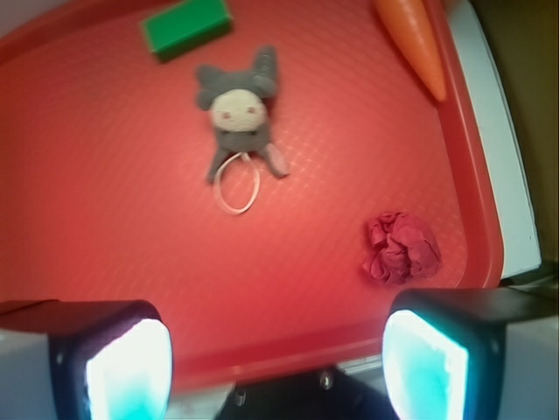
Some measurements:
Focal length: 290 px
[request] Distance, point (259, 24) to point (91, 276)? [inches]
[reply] Straight line: 8.8 in.
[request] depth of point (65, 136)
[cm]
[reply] 21.0 cm, roughly.
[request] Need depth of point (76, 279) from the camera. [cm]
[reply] Around 20.7 cm.
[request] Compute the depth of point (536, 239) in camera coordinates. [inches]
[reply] Close to 8.0 in.
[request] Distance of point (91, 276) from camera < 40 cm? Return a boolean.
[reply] True
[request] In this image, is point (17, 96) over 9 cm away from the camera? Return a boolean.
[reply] True
